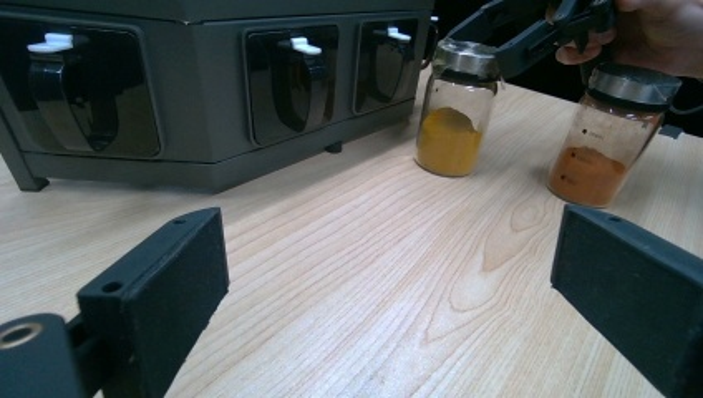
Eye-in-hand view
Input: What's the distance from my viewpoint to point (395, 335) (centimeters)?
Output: 19.0 centimetres
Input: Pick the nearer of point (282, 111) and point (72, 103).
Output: point (72, 103)
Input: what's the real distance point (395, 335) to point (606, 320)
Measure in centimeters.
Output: 12.2 centimetres
